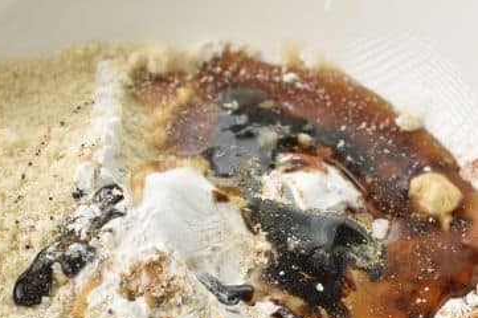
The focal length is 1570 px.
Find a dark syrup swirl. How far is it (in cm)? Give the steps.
Pixel: (68, 248)
Edge pixels: (17, 304), (121, 190)
Size in pixels = √((121 - 17)² + (304 - 190)²) = 154 px
Real size ≈ 5.3 cm
Distance = focal length × real size / size in pixels = 1570 × 5.3 / 154 = 54.0 cm
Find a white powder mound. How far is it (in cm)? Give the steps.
Pixel: (310, 187)
Edge pixels: (264, 176), (362, 199)
Size in pixels = √((362 - 264)² + (199 - 176)²) = 101 px
Real size ≈ 3.7 cm
Distance = focal length × real size / size in pixels = 1570 × 3.7 / 101 = 57.5 cm
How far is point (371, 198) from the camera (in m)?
0.58
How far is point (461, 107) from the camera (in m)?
0.61
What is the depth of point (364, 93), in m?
0.63
